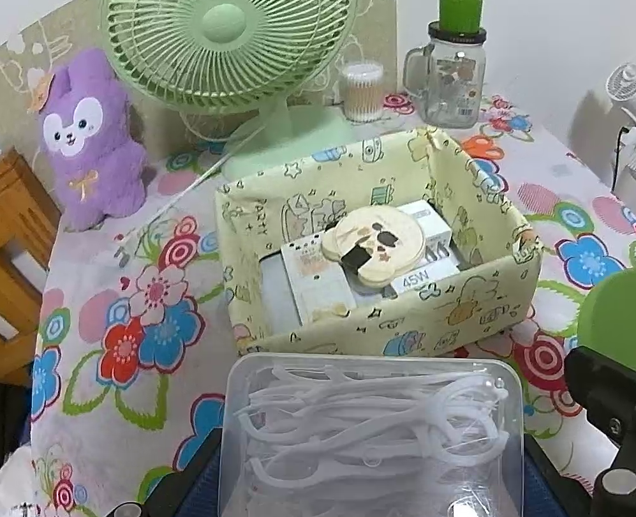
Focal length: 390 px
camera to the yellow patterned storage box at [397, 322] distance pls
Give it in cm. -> 21.7
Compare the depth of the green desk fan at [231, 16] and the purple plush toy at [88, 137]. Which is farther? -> purple plush toy
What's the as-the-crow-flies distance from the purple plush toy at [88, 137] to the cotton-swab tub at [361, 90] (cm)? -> 34.7
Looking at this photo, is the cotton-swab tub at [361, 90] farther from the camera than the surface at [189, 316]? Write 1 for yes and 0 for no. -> 1
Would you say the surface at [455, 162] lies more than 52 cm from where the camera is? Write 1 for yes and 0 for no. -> 0
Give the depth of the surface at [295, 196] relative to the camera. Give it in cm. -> 31.7
